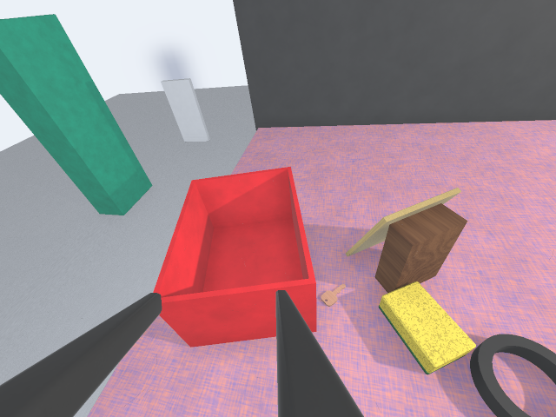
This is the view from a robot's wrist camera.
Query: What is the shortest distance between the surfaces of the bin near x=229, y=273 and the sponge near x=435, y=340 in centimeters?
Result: Around 10.1 centimetres.
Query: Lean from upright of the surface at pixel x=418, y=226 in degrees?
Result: Around 90 deg.
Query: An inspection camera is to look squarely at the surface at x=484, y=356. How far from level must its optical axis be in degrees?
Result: Around 90 deg.
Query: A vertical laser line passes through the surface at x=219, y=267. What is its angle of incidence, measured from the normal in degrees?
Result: Around 0 deg.
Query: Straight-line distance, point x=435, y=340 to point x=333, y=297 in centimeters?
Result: Around 14.1 centimetres.
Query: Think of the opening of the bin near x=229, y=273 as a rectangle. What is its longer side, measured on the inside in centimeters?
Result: Around 23.4 centimetres.
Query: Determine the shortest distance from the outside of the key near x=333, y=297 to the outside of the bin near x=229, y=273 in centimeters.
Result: Around 1.7 centimetres.
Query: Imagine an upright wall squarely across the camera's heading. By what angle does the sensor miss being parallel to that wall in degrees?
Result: Around 41 deg.
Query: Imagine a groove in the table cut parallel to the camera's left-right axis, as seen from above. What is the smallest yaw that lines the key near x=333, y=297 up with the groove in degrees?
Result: Around 36 deg.
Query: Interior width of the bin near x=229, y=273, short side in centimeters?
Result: Around 17.7 centimetres.
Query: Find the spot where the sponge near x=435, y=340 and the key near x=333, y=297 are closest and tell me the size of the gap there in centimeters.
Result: Around 5.6 centimetres.
